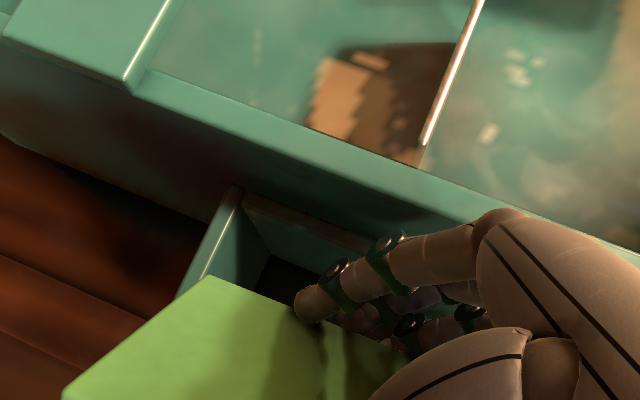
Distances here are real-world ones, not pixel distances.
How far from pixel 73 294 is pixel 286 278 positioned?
0.628 ft

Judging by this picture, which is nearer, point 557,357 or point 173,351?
point 557,357

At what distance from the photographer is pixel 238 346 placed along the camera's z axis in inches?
6.05

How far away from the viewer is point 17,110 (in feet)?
1.020

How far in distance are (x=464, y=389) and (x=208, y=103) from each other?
0.475 feet

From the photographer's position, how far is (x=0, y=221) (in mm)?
445

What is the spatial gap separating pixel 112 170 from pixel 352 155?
0.233 metres

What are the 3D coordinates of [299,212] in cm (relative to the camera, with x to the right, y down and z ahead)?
(-0.8, 0.5, 22.9)

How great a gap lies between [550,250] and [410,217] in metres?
0.103

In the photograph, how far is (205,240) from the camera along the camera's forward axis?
0.227 metres

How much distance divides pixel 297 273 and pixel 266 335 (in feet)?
0.535

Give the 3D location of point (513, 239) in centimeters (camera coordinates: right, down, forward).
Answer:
(3.5, 0.7, 10.3)

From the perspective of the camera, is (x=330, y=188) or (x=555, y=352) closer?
(x=555, y=352)

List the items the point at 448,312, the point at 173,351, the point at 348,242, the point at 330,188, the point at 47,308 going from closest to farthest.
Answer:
the point at 173,351, the point at 330,188, the point at 348,242, the point at 448,312, the point at 47,308

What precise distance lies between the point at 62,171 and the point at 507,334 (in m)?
0.444

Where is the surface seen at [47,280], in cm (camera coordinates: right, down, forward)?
(-20.4, 6.0, 42.4)

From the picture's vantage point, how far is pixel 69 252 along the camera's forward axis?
0.436m

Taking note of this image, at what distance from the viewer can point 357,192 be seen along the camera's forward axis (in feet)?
0.640

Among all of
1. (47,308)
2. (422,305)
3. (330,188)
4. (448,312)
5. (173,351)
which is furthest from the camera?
(47,308)

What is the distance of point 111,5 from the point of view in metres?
0.196

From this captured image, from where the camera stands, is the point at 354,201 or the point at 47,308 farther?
the point at 47,308

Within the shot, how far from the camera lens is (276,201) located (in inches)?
9.11

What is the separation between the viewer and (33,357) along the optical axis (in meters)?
0.414
